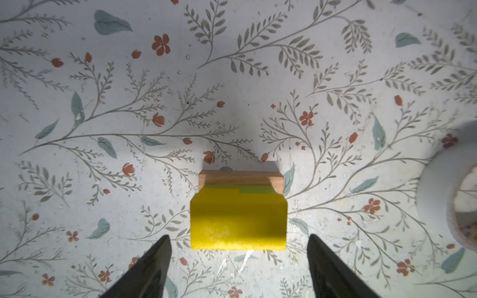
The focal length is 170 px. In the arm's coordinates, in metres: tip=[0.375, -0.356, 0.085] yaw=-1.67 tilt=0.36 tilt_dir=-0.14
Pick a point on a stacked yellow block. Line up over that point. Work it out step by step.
Stacked yellow block: pixel (238, 221)
Spot straight below the gripper: (237, 236)
Gap right in the image: about 0.001 m
Gap up in the image: about 0.009 m
Image right, in the arm's axes = (cos(yaw), sin(yaw)) = (cos(-1.67), sin(-1.67)) = (-0.099, -0.995)
Image up, in the arm's axes = (-sin(yaw), cos(yaw)) = (0.995, -0.099)
Move = gap right * image right + gap up * image up = 0.001 * (-0.099, -0.995) + 0.009 * (0.995, -0.099) = (0.009, -0.002) m
Target = tip + move = (0.375, -0.356) + (0.009, -0.002) = (0.384, -0.358) m
Distance to move = sqrt(0.009^2 + (-0.002)^2) = 0.009 m
Already lined up (within 0.02 m)? 0.009 < 0.02, so yes
